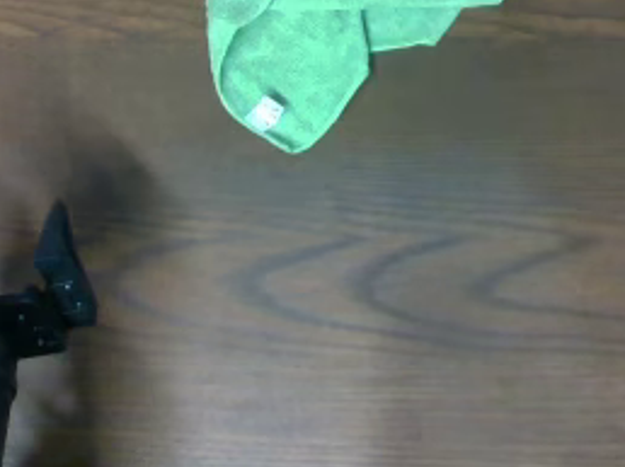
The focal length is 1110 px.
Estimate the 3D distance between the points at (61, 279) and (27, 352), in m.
0.058
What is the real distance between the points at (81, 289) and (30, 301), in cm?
4.3
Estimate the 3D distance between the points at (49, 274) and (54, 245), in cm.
1.9
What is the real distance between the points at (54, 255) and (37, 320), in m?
0.043
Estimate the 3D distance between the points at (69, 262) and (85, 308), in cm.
4.2
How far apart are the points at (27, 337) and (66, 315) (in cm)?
3.0
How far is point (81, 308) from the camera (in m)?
0.737
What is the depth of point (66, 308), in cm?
73.6
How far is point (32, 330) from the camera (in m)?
0.716
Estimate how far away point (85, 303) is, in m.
0.734
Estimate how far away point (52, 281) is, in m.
0.724
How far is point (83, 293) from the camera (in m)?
0.733
